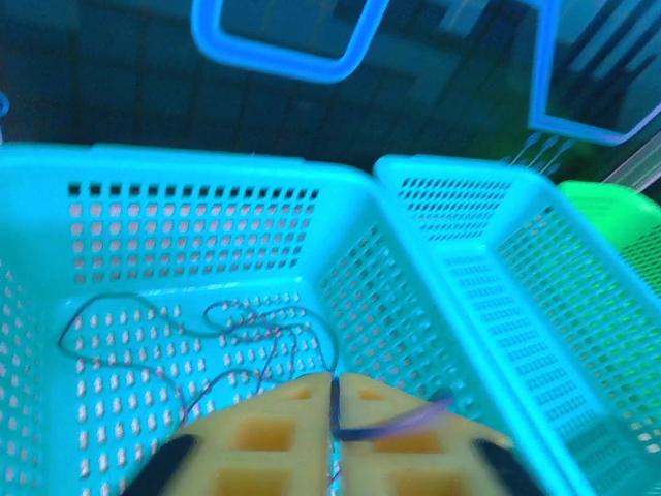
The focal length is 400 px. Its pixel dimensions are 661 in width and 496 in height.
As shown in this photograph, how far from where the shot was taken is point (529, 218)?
0.47 m

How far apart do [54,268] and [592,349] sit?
486 mm

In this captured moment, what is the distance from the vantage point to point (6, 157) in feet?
0.66

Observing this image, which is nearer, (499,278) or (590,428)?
(590,428)

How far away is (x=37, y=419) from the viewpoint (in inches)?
8.22

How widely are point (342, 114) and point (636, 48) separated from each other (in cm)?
33.5

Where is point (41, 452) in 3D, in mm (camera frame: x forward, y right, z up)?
(205, -149, -105)

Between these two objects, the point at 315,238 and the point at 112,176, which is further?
the point at 315,238

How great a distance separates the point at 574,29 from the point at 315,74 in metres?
0.26

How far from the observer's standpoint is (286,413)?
72 millimetres

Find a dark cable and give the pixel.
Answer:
[398,424]

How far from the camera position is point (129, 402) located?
0.801 feet

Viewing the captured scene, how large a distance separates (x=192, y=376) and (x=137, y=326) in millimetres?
53

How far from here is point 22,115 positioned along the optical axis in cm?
26.0

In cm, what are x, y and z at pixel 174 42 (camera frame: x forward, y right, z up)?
(26.0, -10.2, 13.3)

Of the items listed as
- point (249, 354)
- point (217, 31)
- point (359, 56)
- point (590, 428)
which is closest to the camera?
point (217, 31)

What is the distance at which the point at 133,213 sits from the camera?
256 millimetres

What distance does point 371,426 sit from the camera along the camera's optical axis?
2.64 inches
